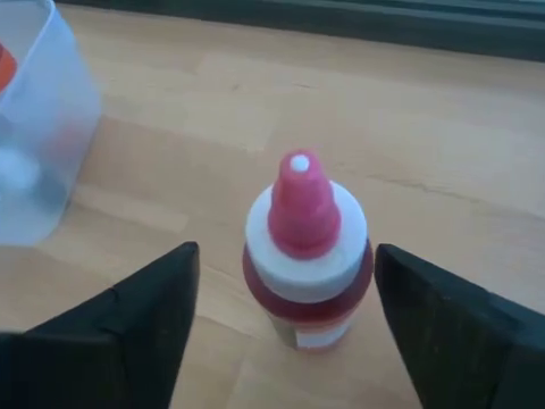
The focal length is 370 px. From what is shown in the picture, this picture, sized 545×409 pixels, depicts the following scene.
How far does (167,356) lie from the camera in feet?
0.255

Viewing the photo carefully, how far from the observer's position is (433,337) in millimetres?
80

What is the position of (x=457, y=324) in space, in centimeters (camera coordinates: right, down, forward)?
(3.6, 2.3, 7.2)

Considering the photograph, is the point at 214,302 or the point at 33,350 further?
the point at 214,302

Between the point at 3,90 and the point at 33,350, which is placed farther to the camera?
the point at 3,90

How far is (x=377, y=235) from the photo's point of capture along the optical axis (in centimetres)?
18.0

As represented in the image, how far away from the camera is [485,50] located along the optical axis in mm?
225

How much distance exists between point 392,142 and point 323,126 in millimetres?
39

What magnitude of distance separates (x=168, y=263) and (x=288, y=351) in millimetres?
93

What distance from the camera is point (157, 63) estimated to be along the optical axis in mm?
254

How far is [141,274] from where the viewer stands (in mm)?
79

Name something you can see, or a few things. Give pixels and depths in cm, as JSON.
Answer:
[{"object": "small food coloring bottle", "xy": [305, 256], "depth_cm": 7.9}]

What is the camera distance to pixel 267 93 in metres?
0.230

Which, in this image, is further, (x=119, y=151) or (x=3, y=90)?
(x=119, y=151)

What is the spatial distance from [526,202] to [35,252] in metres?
0.254

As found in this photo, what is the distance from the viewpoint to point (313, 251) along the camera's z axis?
7.8 centimetres

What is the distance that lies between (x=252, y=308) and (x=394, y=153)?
11.1 centimetres

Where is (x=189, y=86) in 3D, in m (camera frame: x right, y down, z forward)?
(-0.056, -0.078, 0.239)
